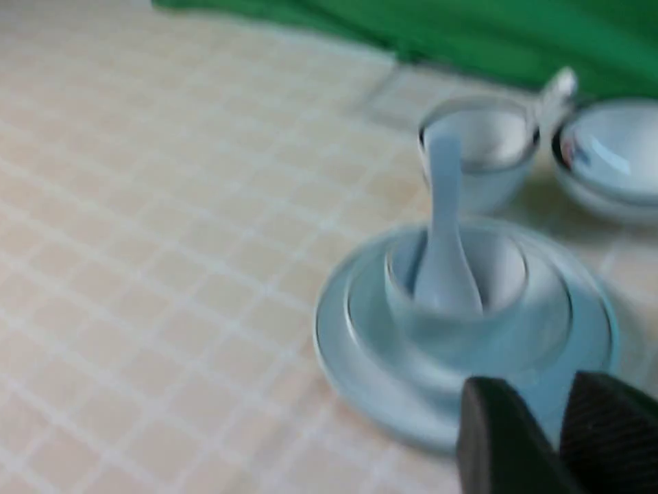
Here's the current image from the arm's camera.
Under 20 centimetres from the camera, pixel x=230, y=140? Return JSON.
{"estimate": false}
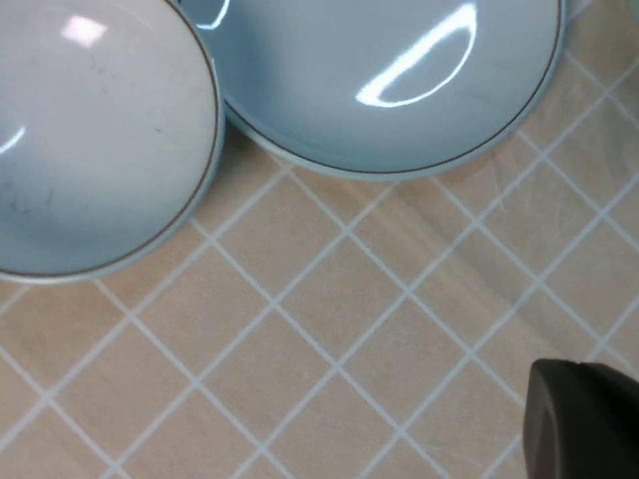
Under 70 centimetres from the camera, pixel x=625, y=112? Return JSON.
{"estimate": true}
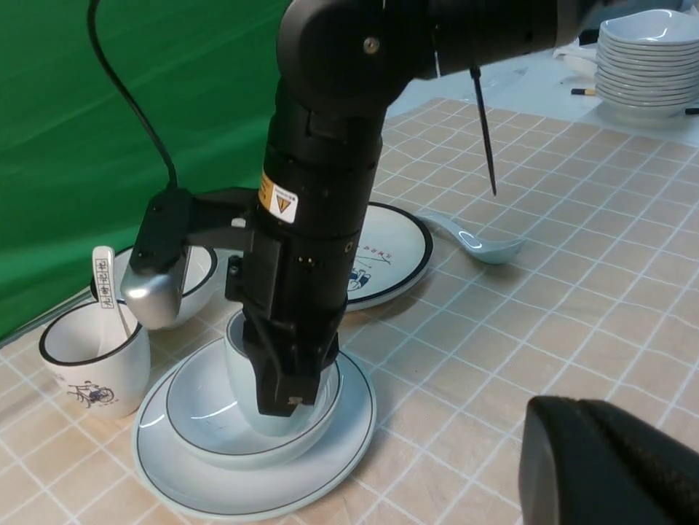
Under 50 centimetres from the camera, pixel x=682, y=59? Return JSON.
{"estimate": false}
